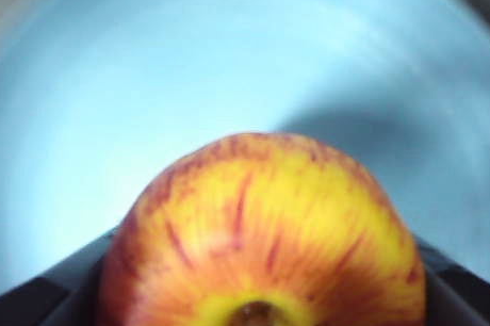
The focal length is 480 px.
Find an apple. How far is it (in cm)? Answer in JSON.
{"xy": [265, 247], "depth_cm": 8.4}
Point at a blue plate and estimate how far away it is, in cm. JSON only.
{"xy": [197, 30], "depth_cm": 17.4}
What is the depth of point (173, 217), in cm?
8.7
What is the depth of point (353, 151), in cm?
16.5
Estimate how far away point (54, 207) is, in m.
0.184
